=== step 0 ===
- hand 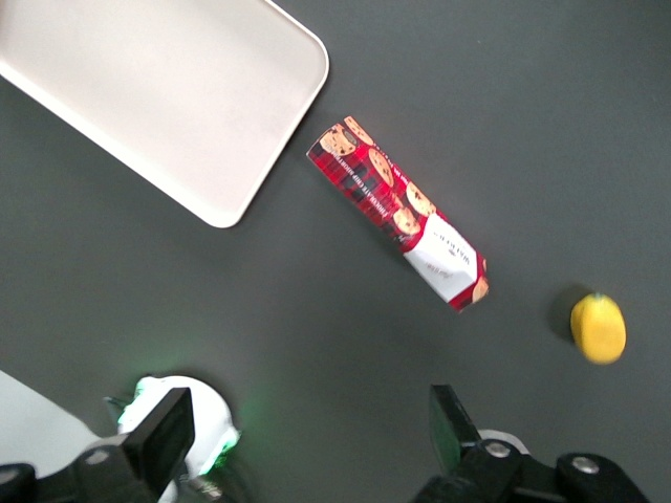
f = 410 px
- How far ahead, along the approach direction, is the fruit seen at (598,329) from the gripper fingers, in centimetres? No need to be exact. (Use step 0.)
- The fruit seen at (598,329): 28 centimetres.
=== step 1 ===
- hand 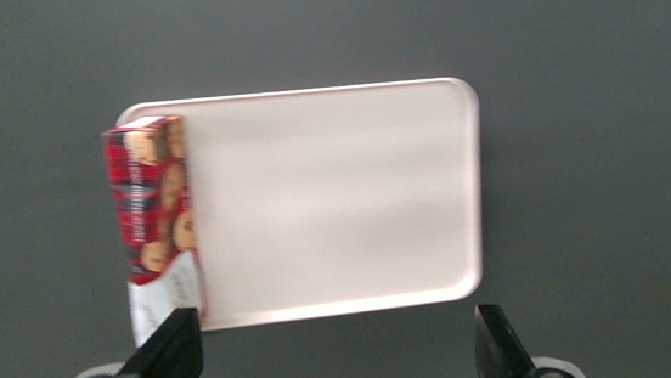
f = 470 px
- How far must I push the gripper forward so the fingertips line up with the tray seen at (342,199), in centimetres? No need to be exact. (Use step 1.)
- 34 centimetres or so.
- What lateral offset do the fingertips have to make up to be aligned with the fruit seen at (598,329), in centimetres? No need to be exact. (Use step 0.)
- Should be 31 centimetres to the right.
